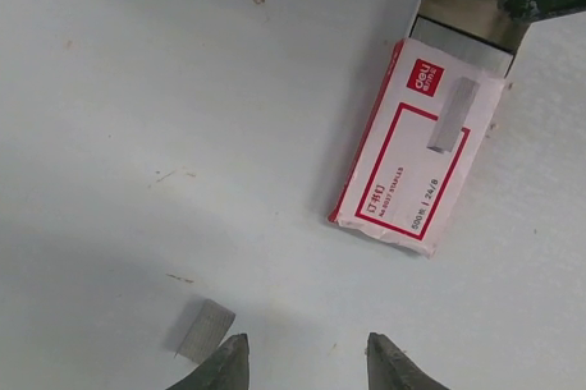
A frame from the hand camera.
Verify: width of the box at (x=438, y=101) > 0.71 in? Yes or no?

Yes.

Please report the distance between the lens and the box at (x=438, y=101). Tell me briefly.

Looks like 6.5 in.

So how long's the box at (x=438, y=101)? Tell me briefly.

Roughly 2.5 in.

